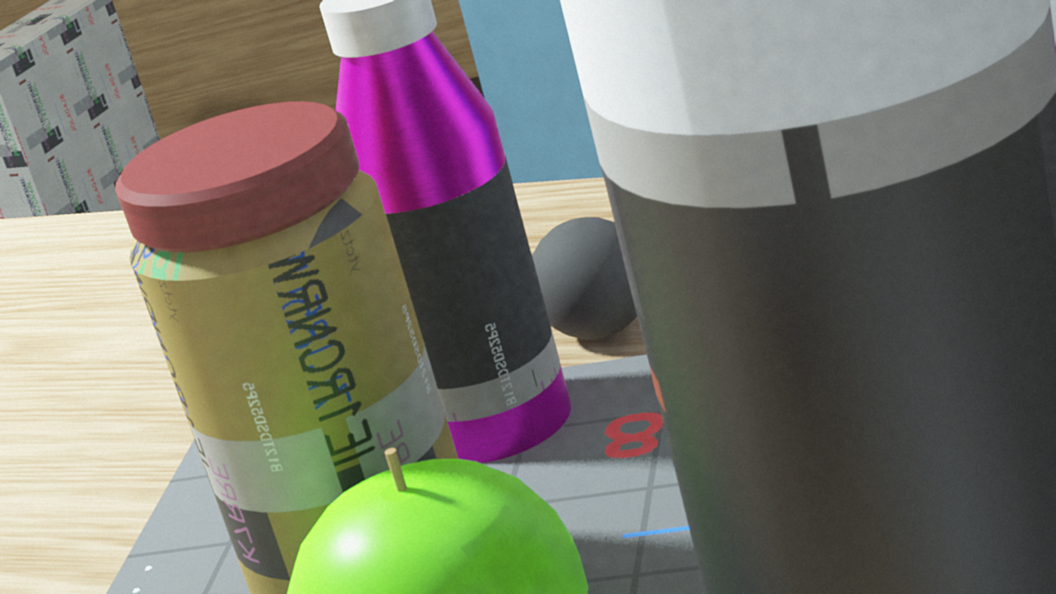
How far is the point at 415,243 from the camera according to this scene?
54.1 centimetres

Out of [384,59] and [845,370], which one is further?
[384,59]

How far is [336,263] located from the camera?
1.489 feet

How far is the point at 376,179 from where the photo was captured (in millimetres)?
534

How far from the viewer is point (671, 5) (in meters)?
0.324

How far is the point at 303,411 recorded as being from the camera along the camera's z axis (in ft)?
1.514

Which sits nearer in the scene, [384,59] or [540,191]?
[384,59]

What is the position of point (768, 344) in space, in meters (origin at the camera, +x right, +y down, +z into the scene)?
(0.043, 0.009, 0.348)

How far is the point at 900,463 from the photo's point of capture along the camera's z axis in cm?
35.3

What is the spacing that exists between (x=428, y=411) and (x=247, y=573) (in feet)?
0.212

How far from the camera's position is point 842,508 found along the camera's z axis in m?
0.359

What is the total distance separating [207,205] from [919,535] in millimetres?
180

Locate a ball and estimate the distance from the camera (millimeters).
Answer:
[584,279], 606 millimeters

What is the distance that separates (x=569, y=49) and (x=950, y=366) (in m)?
2.045

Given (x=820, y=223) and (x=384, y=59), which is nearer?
(x=820, y=223)

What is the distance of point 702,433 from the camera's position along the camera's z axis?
1.217 ft

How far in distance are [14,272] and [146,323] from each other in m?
0.115

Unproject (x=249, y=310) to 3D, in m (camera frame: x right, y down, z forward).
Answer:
(-0.065, 0.003, 0.450)
